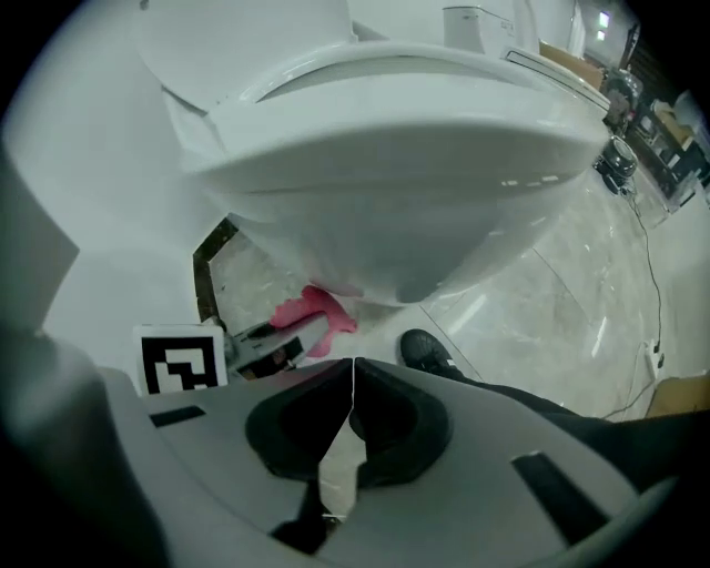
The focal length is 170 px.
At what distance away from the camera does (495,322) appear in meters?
0.344

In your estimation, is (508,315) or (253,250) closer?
(508,315)

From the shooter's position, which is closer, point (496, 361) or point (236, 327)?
point (496, 361)

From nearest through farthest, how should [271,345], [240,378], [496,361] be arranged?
1. [240,378]
2. [271,345]
3. [496,361]

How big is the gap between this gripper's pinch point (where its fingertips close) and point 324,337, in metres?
0.109

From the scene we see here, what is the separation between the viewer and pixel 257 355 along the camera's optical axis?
0.130 meters

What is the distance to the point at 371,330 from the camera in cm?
41.6

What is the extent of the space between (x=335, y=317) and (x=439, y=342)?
269 millimetres

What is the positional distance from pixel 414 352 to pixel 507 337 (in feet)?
0.831

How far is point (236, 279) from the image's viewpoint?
0.587m

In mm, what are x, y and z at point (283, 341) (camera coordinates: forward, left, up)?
(151, 71, -59)

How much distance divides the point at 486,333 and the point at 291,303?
1.445ft

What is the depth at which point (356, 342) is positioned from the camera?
0.417m

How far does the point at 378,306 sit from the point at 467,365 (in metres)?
0.267

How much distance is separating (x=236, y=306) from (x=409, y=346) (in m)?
0.603

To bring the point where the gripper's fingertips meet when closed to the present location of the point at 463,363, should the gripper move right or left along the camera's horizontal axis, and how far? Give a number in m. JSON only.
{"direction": "right", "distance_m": 0.265}

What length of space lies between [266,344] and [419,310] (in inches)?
13.99

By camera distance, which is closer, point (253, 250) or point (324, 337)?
point (324, 337)

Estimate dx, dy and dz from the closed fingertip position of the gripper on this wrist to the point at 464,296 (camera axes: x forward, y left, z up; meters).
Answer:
(0.273, -0.282, 0.014)

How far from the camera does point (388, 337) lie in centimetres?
40.0

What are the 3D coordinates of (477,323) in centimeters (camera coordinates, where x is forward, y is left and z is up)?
(35.5, -30.2, -10.5)

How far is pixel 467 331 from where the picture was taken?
0.356 metres

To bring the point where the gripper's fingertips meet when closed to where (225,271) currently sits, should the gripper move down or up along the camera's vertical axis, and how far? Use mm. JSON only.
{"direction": "up", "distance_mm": 96}

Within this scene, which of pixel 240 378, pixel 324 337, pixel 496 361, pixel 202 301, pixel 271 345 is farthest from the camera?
pixel 202 301

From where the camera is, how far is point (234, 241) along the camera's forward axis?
0.662m

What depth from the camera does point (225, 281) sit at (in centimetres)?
60.0

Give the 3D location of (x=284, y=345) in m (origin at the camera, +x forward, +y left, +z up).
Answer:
(0.151, 0.070, -0.063)
